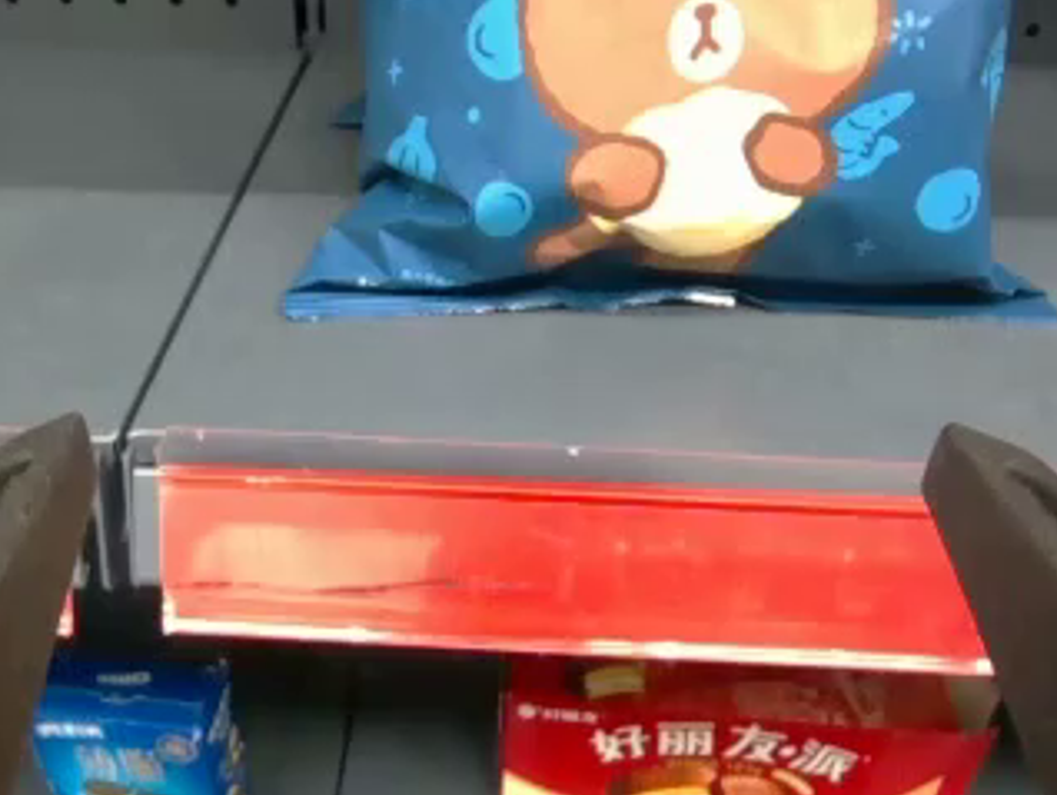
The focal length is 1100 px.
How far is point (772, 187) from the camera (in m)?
0.302
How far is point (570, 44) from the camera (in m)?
0.282
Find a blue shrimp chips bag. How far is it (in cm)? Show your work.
Position in the image: (663, 91)
Opposite edges: (367, 104), (995, 104)
Size in the image = 995 - 367 = 628 px
Physical size ≈ 17.0 cm
Depth = focal length * physical size / size in the image = 1100 * 17.0 / 628 = 29.8 cm
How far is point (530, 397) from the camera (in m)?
0.279
